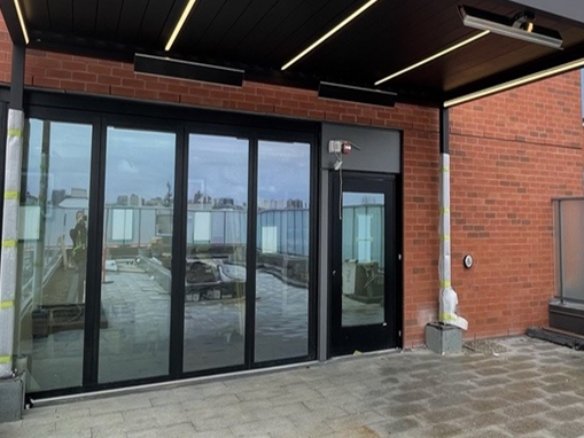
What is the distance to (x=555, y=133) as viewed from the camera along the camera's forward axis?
850 cm

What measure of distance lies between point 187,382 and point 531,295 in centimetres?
535

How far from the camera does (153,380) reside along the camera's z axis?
614cm

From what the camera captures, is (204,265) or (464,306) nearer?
(204,265)

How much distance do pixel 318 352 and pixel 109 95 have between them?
3.84 meters

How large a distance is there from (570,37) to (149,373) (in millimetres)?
5381

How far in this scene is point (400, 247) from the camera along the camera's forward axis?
7470mm

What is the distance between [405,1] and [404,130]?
3.52m

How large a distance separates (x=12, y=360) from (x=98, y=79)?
275cm

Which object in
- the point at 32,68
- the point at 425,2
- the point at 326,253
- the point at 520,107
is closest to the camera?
the point at 425,2

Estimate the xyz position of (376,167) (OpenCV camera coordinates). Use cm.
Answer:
(120, -72, 728)

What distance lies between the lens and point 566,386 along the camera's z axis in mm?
5758

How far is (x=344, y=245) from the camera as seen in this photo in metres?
7.17

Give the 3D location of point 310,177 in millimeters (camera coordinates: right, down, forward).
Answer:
(281, -563, 6921)

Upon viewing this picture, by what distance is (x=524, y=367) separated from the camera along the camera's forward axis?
6.55 metres

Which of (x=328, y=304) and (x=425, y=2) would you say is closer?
(x=425, y=2)

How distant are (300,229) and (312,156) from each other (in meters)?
0.94

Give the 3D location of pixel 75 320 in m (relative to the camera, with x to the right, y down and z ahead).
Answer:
(-2.07, 0.95, 5.86)

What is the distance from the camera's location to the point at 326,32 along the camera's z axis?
194 inches

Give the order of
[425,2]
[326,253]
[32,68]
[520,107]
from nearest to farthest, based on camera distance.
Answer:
[425,2] → [32,68] → [326,253] → [520,107]

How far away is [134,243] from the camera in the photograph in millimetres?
6025

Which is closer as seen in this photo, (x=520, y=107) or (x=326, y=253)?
(x=326, y=253)

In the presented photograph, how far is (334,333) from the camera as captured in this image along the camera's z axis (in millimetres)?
7059
